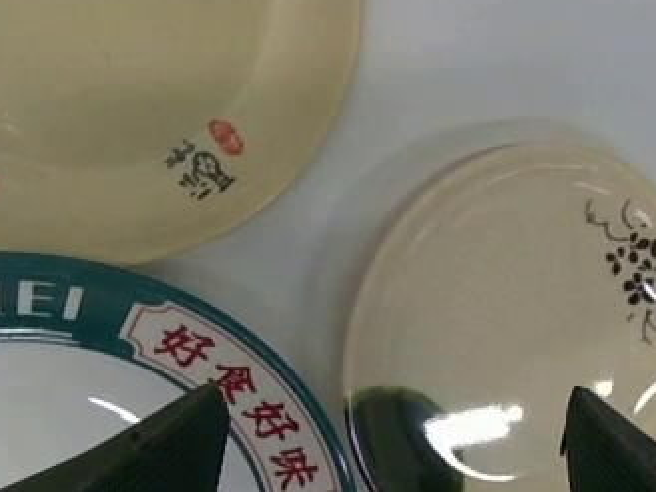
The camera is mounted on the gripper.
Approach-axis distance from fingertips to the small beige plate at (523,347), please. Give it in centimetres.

The small beige plate at (523,347) is 9.2 centimetres ahead.

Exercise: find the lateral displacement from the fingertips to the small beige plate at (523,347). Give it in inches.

Looks like 1.7 inches to the right.

